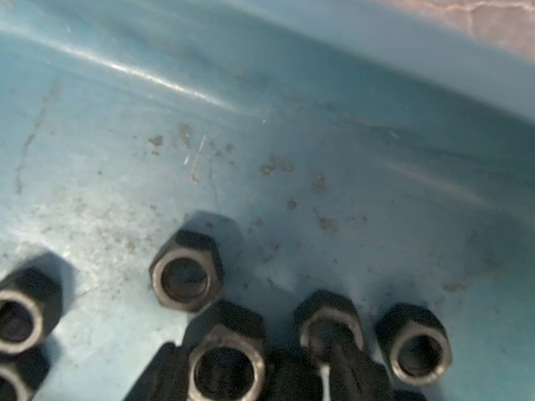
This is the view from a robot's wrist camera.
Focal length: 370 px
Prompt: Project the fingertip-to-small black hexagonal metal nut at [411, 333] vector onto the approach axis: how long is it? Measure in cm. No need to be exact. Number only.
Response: 1

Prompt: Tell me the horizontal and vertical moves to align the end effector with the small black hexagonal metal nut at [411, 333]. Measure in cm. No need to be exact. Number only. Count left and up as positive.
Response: [-4, +0]

